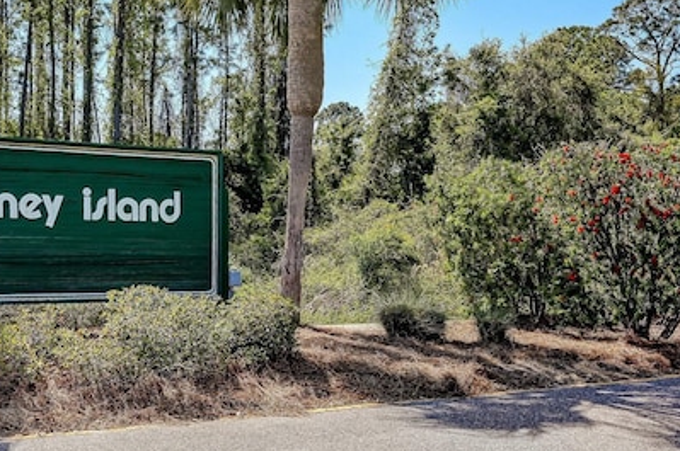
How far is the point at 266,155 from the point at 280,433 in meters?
27.7

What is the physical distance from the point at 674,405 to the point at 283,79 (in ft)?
97.8

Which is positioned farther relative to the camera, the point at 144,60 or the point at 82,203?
the point at 144,60

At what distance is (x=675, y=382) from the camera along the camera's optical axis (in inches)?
292

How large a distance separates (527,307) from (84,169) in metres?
5.79

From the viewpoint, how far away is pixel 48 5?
3146 centimetres

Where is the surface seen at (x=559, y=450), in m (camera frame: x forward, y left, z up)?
(4.99, -1.42, -1.46)

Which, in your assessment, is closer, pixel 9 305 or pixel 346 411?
pixel 346 411

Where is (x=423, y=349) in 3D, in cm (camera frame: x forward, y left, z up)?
(812, -89, -134)

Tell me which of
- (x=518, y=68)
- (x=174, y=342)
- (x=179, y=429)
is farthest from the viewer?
(x=518, y=68)

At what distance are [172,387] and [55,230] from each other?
91.7 inches

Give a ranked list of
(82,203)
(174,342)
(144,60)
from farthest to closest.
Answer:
(144,60), (82,203), (174,342)

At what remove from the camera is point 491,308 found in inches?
366

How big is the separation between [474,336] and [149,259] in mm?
4049

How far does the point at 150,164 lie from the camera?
7.72m

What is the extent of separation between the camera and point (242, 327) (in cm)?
650

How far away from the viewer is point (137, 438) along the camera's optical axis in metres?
4.86

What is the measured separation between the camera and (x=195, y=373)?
6005 millimetres

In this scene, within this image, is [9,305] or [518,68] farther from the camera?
[518,68]

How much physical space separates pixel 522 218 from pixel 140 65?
30.9 meters

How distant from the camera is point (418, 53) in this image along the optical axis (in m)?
26.7

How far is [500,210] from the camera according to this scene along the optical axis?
923 centimetres

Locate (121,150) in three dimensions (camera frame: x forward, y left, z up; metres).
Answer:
(7.56, 2.28, 0.78)
